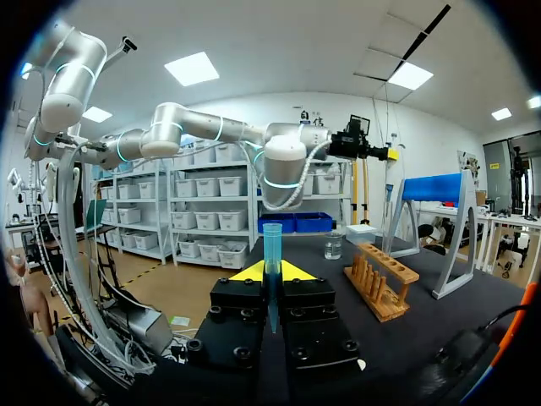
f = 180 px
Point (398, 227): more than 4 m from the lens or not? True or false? false
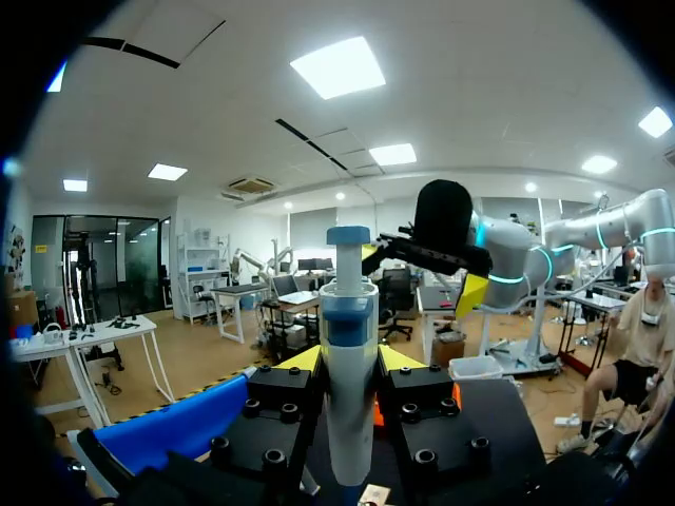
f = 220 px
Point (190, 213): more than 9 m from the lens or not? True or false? false
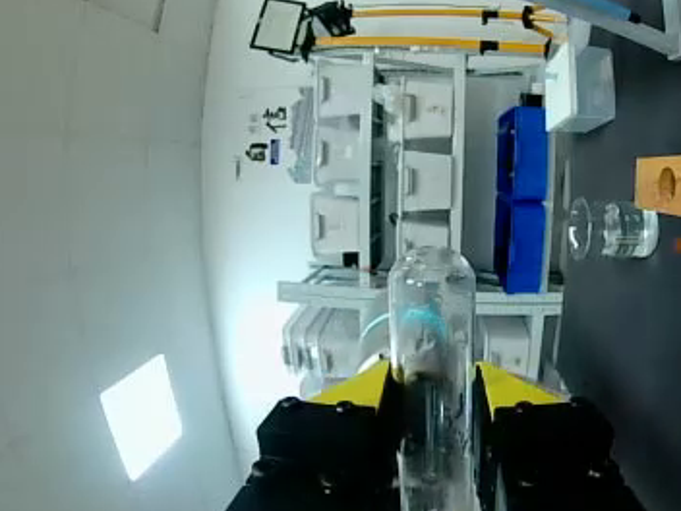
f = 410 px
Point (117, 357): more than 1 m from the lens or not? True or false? true
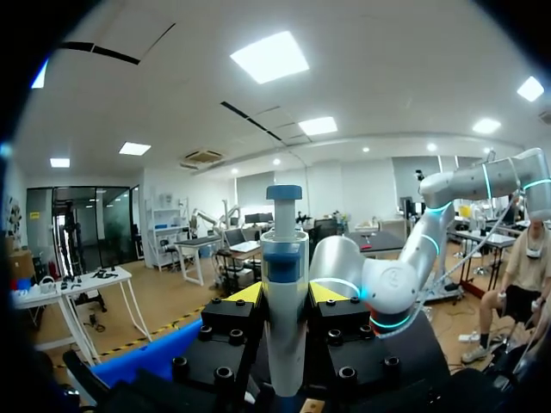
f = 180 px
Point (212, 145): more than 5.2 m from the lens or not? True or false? false
